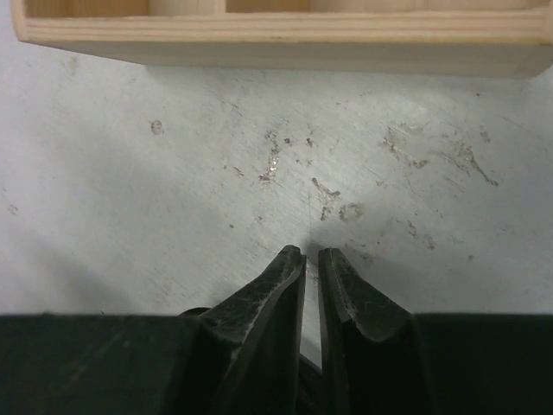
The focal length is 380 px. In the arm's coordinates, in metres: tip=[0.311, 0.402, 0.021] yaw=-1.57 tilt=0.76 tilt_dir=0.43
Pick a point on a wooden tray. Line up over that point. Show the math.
Wooden tray: at (474, 38)
Spot straight below the gripper: (317, 247)
Offset right in the image ≈ 0.054 m
Offset up in the image ≈ 0.065 m
Image right, in the arm's axes = (cos(yaw), sin(yaw)) = (cos(-1.57), sin(-1.57)) = (0.001, -1.000)
Image up, in the arm's axes = (-sin(yaw), cos(yaw)) = (1.000, 0.001)
Move = offset right · image right + offset up · image up = 0.054 · (0.001, -1.000) + 0.065 · (1.000, 0.001) = (0.065, -0.054) m
Goal = tip + move = (0.311, 0.402) + (0.065, -0.054) = (0.376, 0.348) m
Distance to move = √(0.065² + (-0.054)²) = 0.085 m
Lined up already (within 0.02 m)? 0.085 ≥ 0.02, so no
